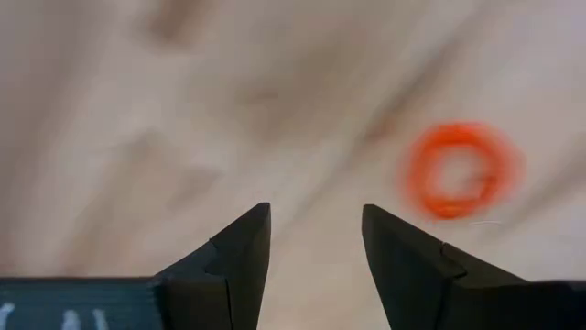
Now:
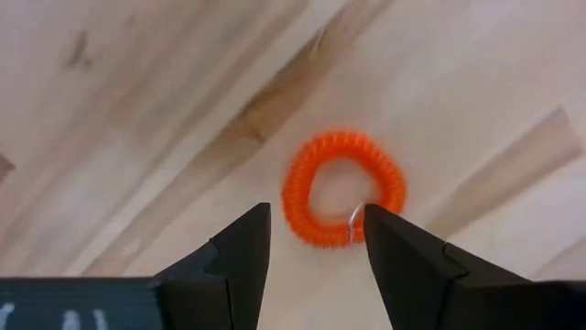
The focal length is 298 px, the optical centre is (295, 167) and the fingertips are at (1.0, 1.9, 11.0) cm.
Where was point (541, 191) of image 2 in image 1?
out of view
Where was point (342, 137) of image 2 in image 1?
[453, 131]
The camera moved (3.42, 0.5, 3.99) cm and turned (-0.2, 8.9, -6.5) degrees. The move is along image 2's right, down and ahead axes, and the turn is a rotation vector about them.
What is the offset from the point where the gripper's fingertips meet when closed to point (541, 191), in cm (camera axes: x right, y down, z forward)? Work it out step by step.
Match in image 1: out of view, so can't triangulate
Estimated depth ≈ 14.4 cm
Right of the camera ≈ 12.1 cm
Down from the camera ≈ 1.1 cm
Offset = (right, down, depth) − fingertips = (12.1, 1.1, 14.4) − (1.0, 1.9, 11.0) = (11.1, -0.8, 3.4) cm
Between the fingers? no
